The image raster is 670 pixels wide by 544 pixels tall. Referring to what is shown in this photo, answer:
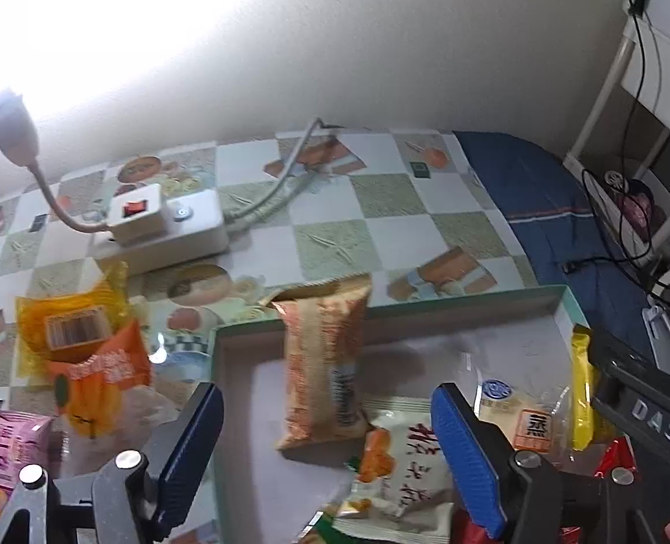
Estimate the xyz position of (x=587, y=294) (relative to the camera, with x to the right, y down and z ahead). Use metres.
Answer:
(0.259, 0.019, 0.300)

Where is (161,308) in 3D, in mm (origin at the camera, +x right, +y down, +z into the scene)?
(-132, 26, 249)

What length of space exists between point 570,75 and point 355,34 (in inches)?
13.12

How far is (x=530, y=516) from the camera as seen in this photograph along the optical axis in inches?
2.00

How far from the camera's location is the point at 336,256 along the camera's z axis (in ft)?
0.961

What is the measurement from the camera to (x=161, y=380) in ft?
0.710

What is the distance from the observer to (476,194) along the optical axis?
1.189 feet

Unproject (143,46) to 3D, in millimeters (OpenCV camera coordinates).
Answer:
(-185, -228, 264)

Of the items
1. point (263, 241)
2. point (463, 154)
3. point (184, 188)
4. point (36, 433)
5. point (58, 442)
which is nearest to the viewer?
point (36, 433)

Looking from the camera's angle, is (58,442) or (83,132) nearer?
(58,442)

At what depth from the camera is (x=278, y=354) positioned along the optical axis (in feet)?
0.769

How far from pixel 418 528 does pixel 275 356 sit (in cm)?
14.3

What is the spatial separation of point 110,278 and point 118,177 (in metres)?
0.165

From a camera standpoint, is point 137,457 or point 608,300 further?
point 608,300

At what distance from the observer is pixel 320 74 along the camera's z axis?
1.126 ft

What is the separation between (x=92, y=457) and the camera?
15.2 cm

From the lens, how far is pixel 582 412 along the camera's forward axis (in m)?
0.182

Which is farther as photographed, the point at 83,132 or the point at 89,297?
the point at 83,132

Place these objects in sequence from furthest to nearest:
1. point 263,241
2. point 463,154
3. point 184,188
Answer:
point 463,154
point 184,188
point 263,241

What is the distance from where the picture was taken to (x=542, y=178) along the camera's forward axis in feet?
1.323

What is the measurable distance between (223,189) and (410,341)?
22.1cm

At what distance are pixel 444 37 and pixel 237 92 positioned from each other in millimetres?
238

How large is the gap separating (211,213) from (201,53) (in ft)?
0.583
